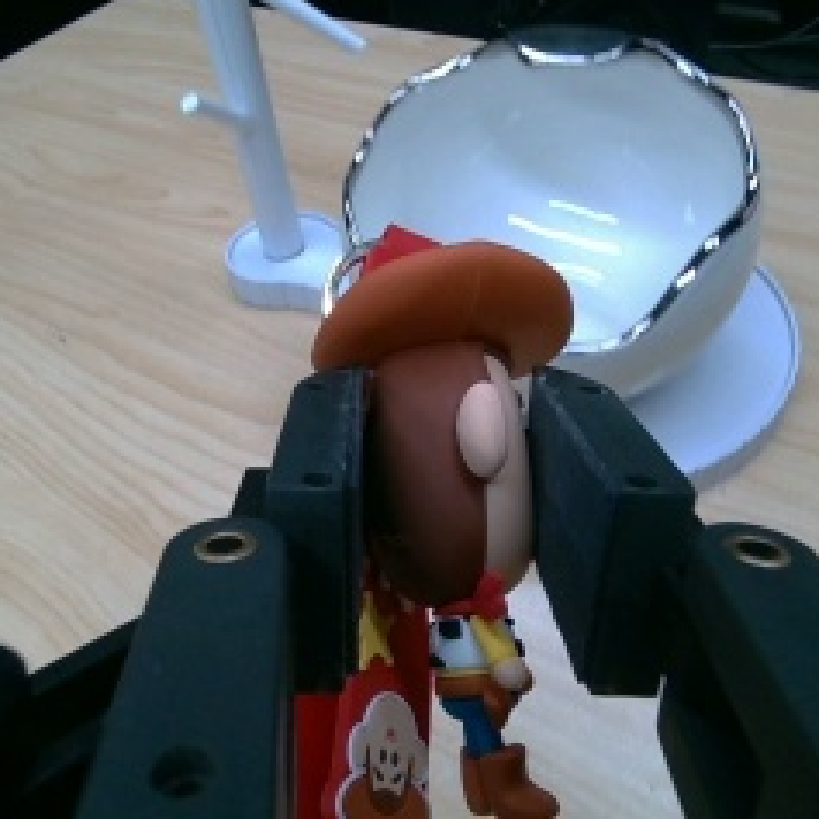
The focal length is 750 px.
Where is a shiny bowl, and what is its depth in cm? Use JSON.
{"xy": [561, 146], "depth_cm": 29.4}
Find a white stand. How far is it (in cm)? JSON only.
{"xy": [281, 253], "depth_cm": 35.6}
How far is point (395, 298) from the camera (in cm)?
9.8
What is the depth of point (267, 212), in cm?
34.0
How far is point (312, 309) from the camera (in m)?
0.349
